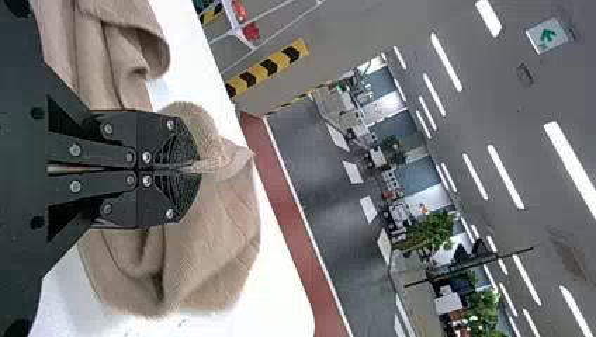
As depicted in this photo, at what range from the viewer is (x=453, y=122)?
761.2 cm

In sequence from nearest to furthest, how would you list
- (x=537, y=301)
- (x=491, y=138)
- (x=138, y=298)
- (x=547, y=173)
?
(x=138, y=298)
(x=547, y=173)
(x=491, y=138)
(x=537, y=301)

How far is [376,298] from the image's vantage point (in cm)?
429.3

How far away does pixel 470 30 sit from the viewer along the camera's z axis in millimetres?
4302

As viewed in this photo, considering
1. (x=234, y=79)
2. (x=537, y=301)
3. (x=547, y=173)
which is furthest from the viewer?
(x=537, y=301)

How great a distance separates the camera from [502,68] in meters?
3.854

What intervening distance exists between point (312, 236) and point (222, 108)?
2699mm

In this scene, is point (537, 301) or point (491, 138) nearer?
point (491, 138)

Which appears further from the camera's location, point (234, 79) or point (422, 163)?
point (422, 163)

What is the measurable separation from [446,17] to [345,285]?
2.803 meters

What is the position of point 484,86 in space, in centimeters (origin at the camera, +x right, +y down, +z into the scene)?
(280.9, -125.3, 468.7)

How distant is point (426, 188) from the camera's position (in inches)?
443.41

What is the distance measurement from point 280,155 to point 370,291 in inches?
93.35

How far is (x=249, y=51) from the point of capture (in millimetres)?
2256

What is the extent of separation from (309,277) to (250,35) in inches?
77.11

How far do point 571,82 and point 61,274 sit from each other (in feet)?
12.106

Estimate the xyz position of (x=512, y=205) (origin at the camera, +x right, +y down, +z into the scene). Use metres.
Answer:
(4.094, 0.753, 5.909)

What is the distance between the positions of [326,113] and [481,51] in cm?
349.8

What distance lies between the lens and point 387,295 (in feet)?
16.465

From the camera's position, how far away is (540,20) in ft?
8.985

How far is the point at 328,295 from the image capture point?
2806 millimetres

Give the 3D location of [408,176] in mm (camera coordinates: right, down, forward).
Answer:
(3921, 336, 11317)

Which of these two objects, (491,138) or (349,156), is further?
(349,156)
